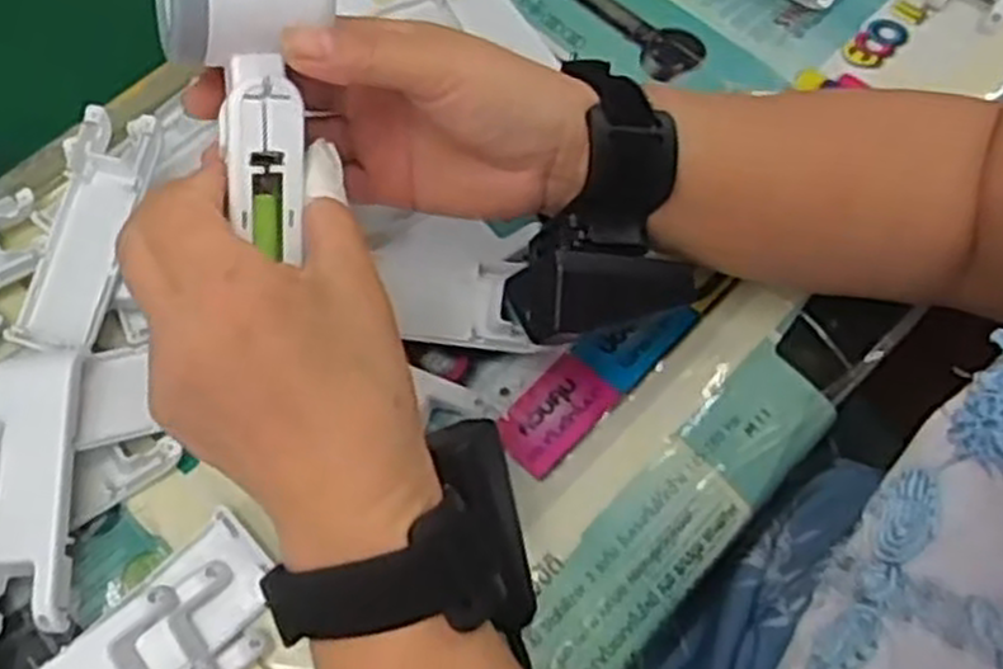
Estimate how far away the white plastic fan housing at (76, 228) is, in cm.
42.5
